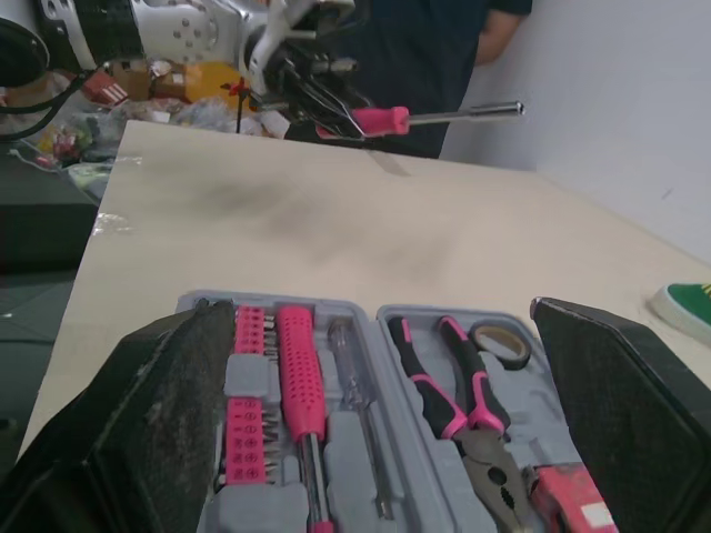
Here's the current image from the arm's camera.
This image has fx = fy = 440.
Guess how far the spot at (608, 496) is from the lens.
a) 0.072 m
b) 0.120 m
a) 0.072 m

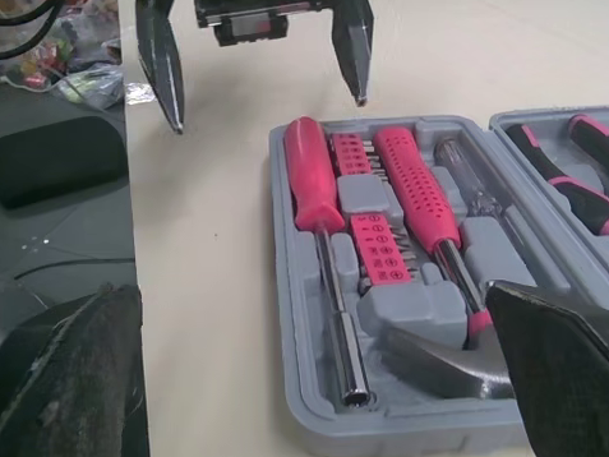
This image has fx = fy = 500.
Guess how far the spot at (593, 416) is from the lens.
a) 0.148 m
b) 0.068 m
b) 0.068 m

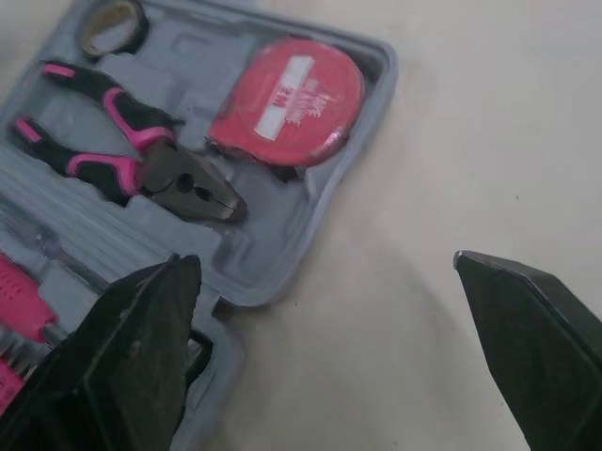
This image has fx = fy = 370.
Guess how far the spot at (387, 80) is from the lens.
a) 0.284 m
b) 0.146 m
b) 0.146 m

